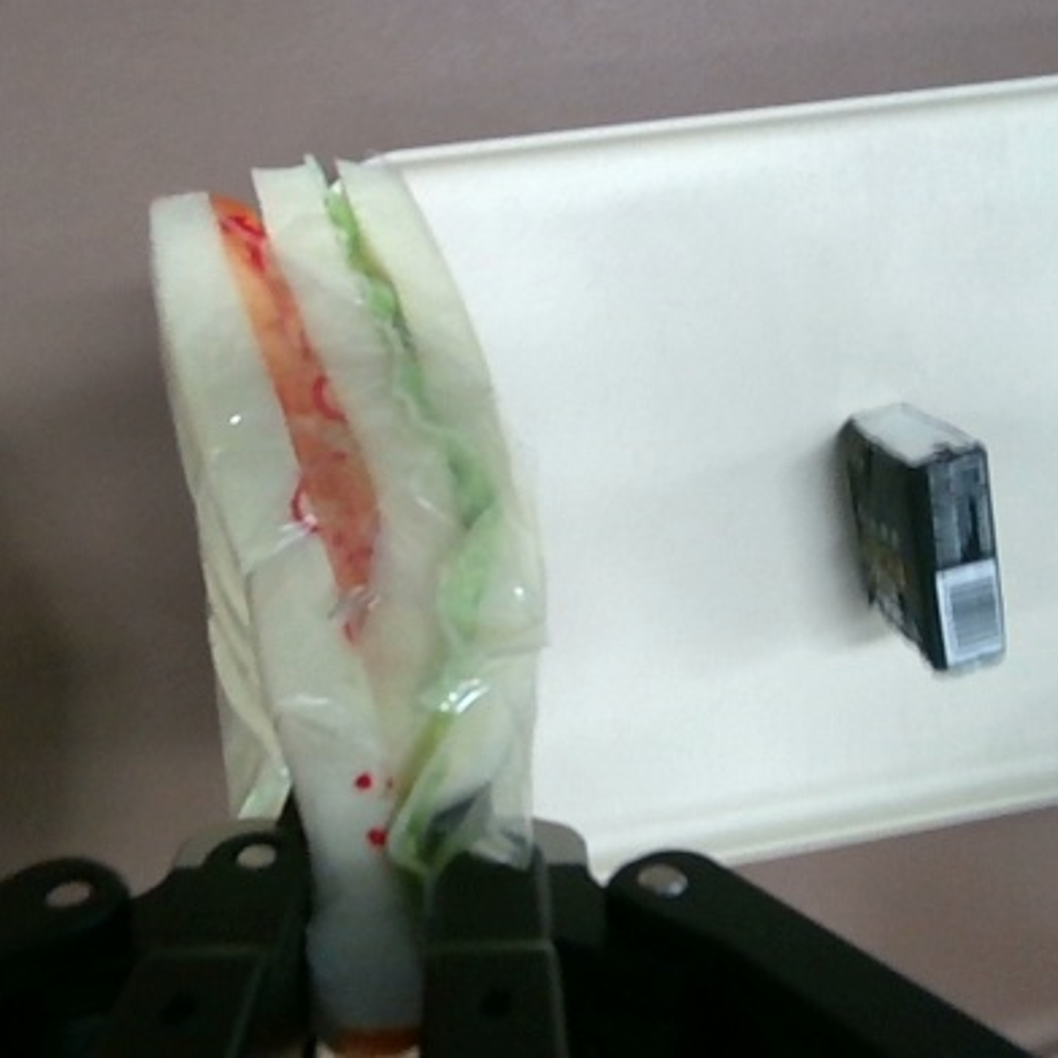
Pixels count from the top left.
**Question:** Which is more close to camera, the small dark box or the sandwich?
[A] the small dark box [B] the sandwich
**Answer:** [B]

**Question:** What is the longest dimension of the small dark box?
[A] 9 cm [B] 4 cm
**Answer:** [A]

